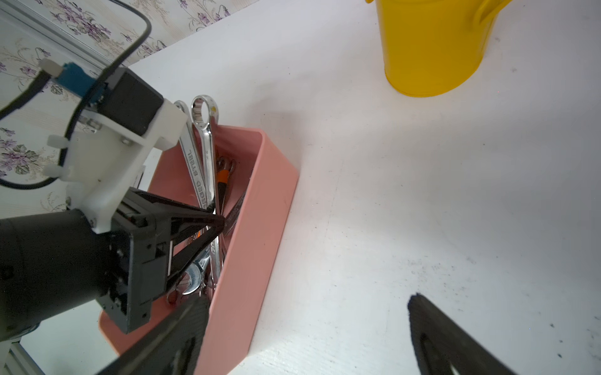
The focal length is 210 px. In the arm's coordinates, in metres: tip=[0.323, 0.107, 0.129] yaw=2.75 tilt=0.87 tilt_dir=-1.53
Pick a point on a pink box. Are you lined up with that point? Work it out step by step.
Pink box: at (266, 176)
Spot straight below the gripper: (358, 281)
Offset right in the picture ~ -0.068 m
Offset up in the picture ~ 0.090 m
Picture right, in the arm's axes = (cos(yaw), sin(yaw)) = (cos(2.75), sin(2.75)) = (-0.924, 0.382)
Picture up, in the arm's axes = (-sin(yaw), cos(yaw)) = (-0.382, -0.924)
Move = offset right * picture right + offset up * picture up = -0.068 * (-0.924, 0.382) + 0.090 * (-0.382, -0.924) = (0.028, -0.109) m
New position = tip + move = (0.323, 0.107) + (0.028, -0.109) = (0.351, -0.002) m
Length of the move = sqrt(0.028**2 + (-0.109)**2) = 0.113 m
Lined up (within 0.02 m)? 0.113 >= 0.02, so no
